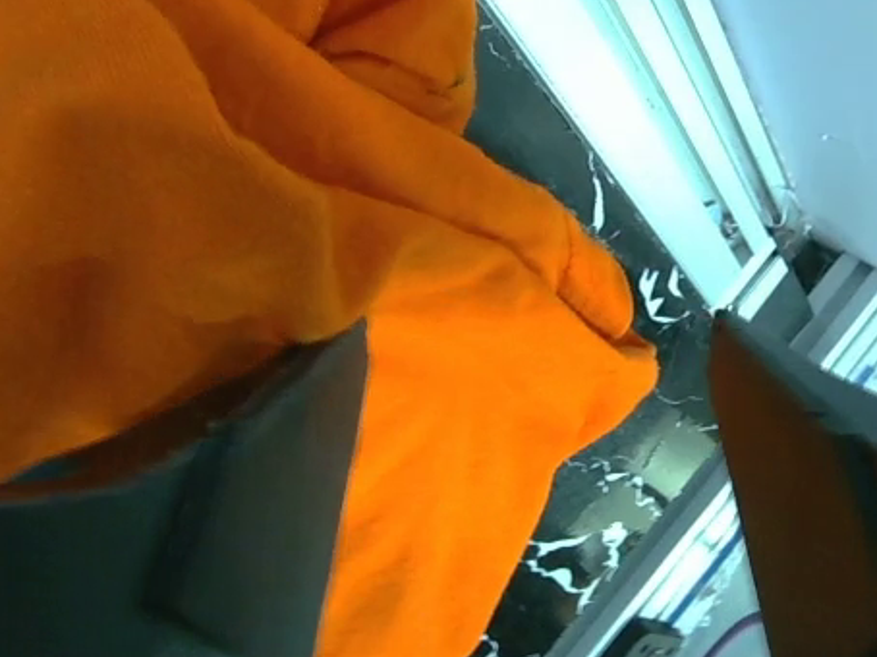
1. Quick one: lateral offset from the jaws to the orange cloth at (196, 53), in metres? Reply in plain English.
The TCP must translate sideways to align with the orange cloth at (196, 53), by 0.047 m left.
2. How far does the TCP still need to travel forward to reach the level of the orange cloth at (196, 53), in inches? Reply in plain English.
For the fingertips to be even with the orange cloth at (196, 53), the arm must advance 0.3 in.
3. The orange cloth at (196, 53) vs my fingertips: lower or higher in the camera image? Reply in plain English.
The orange cloth at (196, 53) is higher in the camera image.
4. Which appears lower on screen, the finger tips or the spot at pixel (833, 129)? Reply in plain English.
The finger tips are lower in the camera image.
